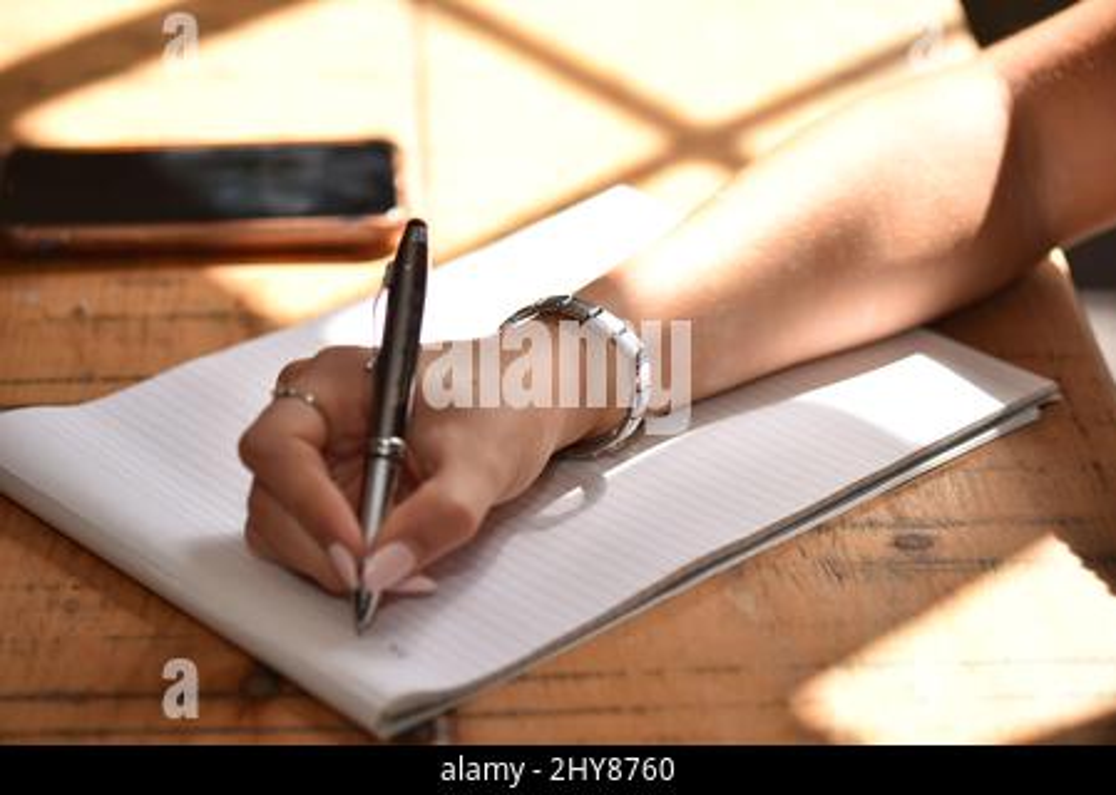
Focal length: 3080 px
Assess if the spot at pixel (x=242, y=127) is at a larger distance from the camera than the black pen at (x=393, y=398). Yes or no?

Yes.

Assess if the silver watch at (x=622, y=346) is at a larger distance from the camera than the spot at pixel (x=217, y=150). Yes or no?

No.

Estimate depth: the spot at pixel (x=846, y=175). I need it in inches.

44.2 in.

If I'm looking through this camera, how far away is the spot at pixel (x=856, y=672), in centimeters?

93.7 cm.

